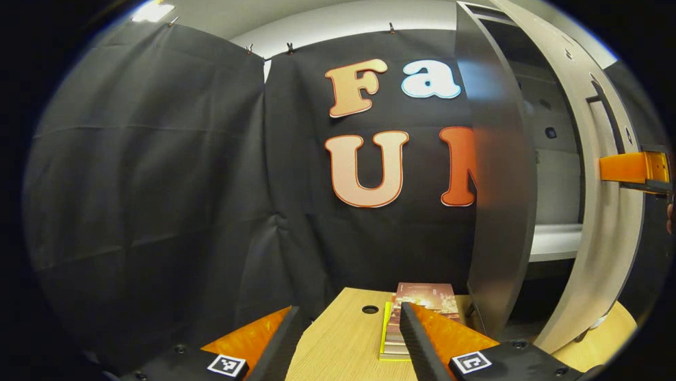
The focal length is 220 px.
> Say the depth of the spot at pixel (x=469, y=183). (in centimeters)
66.1
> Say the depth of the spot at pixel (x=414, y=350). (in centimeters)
8.6
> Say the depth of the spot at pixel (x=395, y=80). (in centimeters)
77.7
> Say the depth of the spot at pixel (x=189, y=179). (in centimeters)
61.6
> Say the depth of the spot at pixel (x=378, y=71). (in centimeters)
79.8
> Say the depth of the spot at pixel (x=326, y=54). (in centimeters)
86.9
